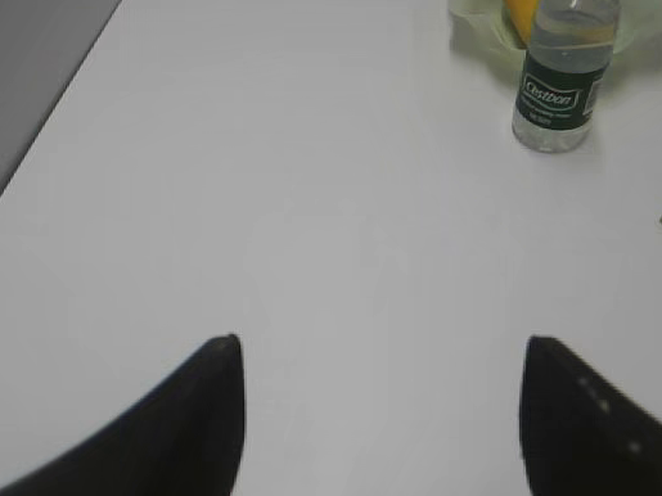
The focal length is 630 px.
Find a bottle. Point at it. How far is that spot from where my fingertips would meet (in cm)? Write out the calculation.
Where the fingertips would meet: pixel (378, 378), depth ≈ 12.0 cm
Bottle: pixel (579, 9), depth ≈ 41.5 cm
Ahead = object depth - fingertip depth = 41.5 - 12.0 = 29.5 cm
Right of the fingertips ≈ 13.6 cm
Down from the fingertips ≈ -16.4 cm
Straight-line distance = √(ahead² + right² + down²) = √(29.5² + 13.6² + (-16.4)²) = 36.4 cm
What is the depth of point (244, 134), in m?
0.514
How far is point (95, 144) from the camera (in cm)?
50.6
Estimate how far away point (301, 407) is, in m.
0.359
